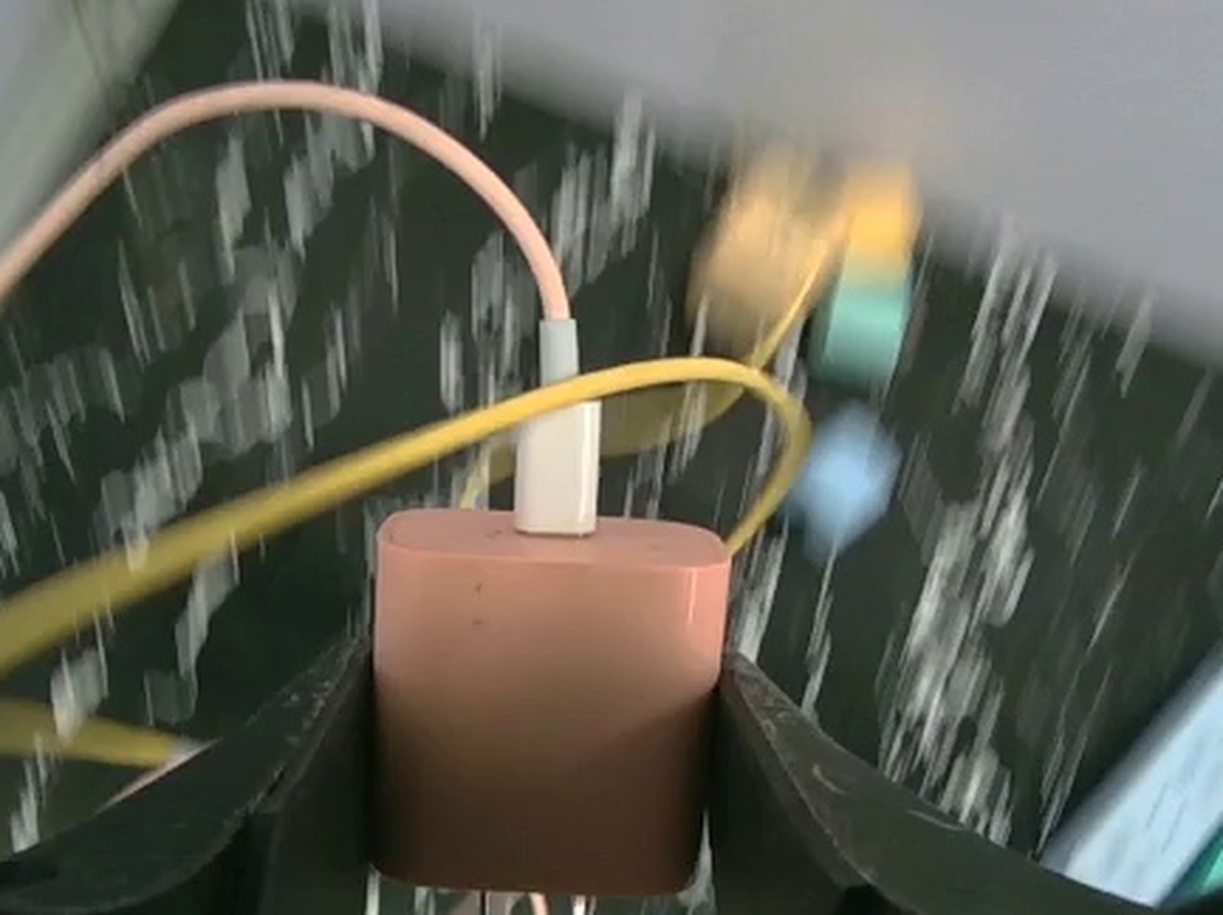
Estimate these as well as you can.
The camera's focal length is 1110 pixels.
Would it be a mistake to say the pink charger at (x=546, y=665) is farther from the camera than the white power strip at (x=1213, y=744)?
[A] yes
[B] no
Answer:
[A] yes
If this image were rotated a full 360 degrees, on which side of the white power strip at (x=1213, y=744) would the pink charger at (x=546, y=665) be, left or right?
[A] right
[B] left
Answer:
[B] left
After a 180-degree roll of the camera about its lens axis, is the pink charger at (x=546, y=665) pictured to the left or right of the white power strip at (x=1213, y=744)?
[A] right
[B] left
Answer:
[A] right
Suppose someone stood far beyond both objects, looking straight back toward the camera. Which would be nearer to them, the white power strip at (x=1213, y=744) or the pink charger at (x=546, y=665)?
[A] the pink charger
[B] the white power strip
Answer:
[B] the white power strip
